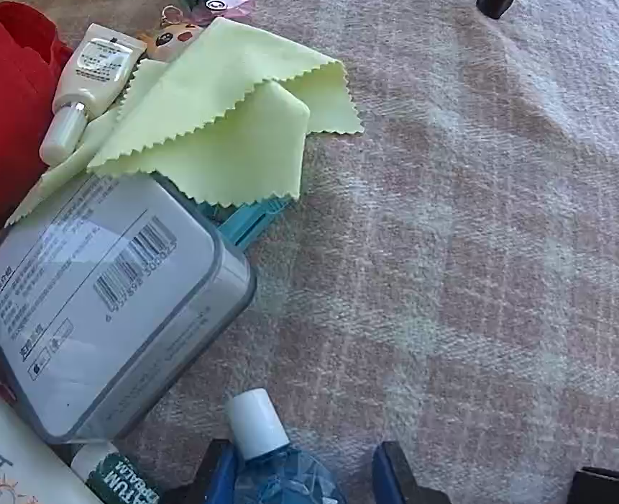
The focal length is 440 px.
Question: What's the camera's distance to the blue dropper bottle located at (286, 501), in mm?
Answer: About 101 mm from the camera.

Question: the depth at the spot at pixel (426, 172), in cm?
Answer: It's roughly 14.9 cm from the lens.

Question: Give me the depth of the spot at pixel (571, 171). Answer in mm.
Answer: I'd estimate 152 mm.

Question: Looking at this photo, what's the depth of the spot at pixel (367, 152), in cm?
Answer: Its depth is about 15.0 cm.

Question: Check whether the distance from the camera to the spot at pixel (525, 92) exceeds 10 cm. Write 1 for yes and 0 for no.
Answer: 1

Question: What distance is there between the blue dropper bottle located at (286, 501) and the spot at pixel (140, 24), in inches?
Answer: Around 7.8 in.

